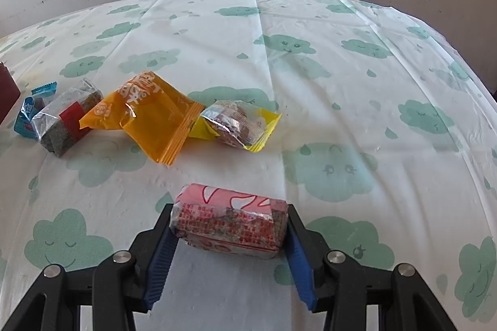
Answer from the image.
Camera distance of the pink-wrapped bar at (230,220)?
Somewhere near 3.8 inches.
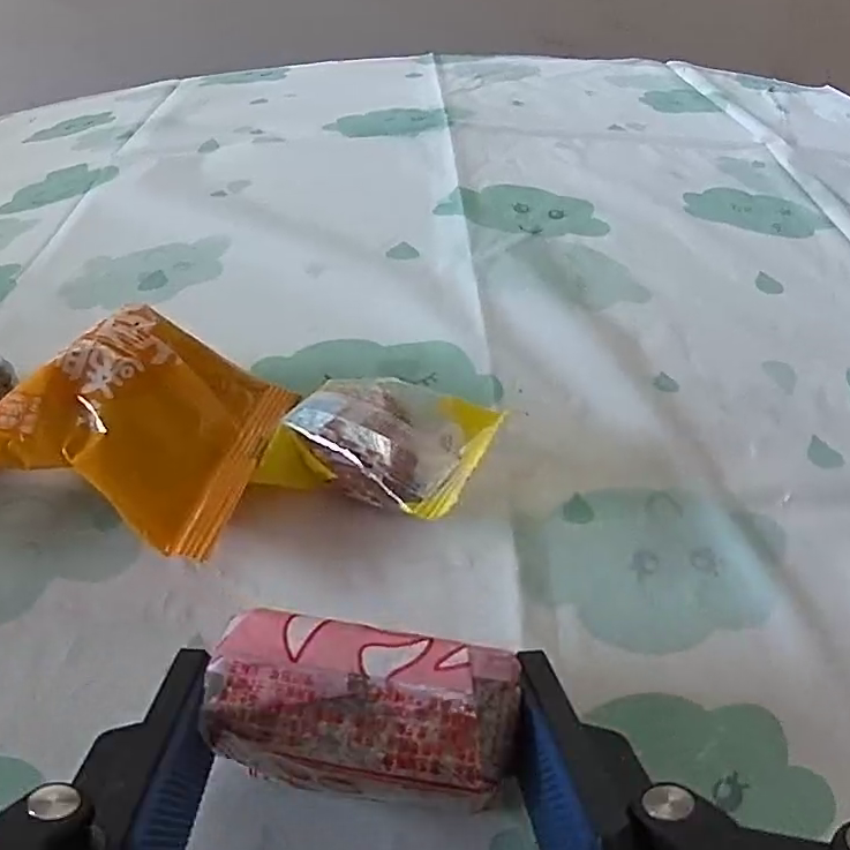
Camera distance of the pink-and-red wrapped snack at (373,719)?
Somewhere near 3.9 inches.
